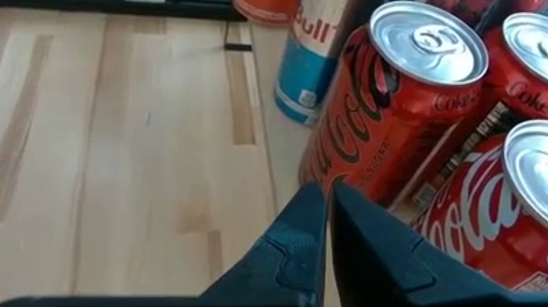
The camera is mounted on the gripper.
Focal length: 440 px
Query: Is point (x=194, y=7) in front of point (x=23, y=133), as seen from the camera?
Result: No.
Query: What's the depth to point (x=89, y=66)?
Result: 19.5 in.
Query: Does the camera see point (x=358, y=239) from a shorter distance than point (x=420, y=10)?
Result: Yes.
Query: What's the camera depth reading for point (x=379, y=105)?
Result: 7.2 in.
Query: Distance of point (x=21, y=198) from the lens?
Result: 15.6 in.
